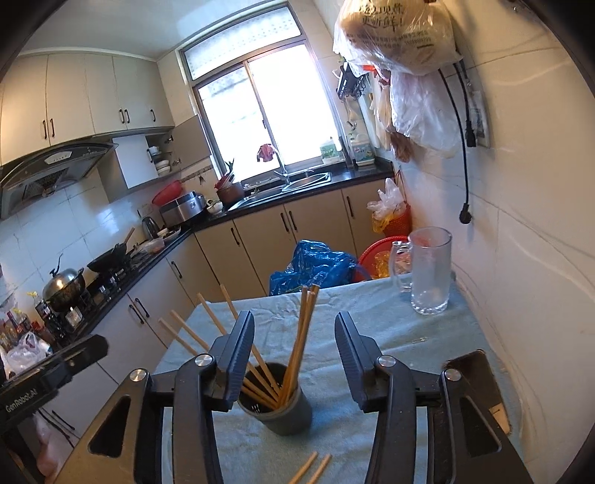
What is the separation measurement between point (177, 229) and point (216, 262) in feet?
1.27

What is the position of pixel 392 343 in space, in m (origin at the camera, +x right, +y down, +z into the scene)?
(0.174, 0.150, 0.354)

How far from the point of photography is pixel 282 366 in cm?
27.3

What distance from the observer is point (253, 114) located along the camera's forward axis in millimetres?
1690

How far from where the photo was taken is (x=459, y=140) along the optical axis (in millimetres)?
374

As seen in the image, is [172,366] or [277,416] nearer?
[277,416]

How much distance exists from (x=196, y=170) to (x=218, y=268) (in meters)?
0.97

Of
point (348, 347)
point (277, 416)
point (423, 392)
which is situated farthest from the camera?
point (277, 416)

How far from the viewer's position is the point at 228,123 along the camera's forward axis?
68.95 inches

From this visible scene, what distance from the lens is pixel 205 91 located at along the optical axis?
1618 mm

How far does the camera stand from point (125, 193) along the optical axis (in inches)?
53.47

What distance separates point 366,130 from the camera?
1412 millimetres

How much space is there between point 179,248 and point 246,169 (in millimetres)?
961

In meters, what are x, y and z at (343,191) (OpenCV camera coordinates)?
(0.301, -0.394, 1.297)

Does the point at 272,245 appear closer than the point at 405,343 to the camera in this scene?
No

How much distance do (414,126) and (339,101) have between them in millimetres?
1346

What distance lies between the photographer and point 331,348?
0.39m
